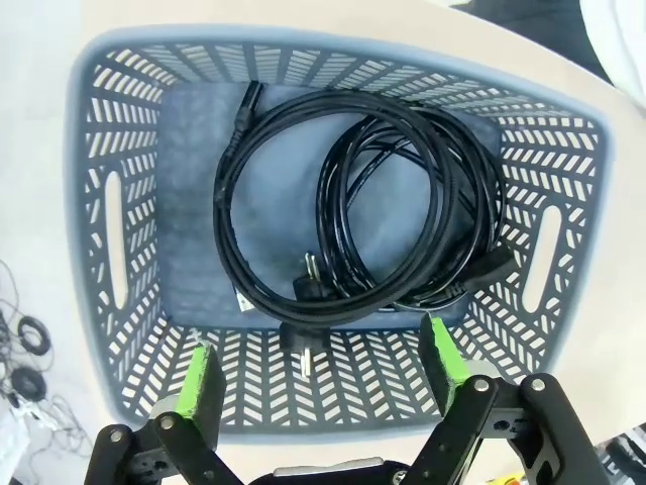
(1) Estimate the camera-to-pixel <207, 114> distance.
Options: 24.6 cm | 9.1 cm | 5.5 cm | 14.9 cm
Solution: 24.6 cm
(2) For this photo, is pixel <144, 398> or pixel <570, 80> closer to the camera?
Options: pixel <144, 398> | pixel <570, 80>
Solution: pixel <144, 398>
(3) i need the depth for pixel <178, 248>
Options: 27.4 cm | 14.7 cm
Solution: 27.4 cm
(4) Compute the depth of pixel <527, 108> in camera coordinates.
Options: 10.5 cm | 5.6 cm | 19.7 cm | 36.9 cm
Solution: 19.7 cm
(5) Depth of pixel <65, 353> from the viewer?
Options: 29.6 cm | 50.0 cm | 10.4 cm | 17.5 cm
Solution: 29.6 cm
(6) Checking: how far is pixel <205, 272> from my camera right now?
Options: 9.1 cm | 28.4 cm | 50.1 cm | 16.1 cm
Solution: 28.4 cm
